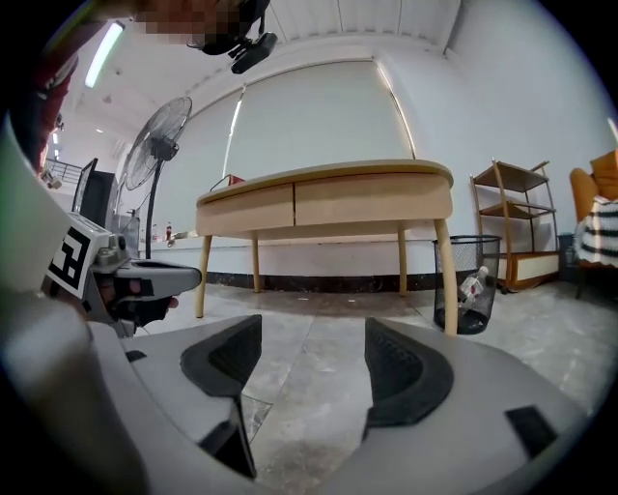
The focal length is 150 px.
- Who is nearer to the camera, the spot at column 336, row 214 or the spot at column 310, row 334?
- The spot at column 336, row 214
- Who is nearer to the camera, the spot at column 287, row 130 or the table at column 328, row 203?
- The table at column 328, row 203
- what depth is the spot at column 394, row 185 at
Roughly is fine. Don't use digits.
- Two hundred ninety-two millimetres
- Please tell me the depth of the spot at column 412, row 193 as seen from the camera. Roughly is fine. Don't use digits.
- Two hundred eighty-two millimetres
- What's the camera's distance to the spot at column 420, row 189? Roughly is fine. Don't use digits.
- Two hundred seventy-six millimetres
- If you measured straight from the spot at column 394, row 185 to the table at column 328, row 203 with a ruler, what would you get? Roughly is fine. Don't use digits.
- One hundred sixty-one millimetres
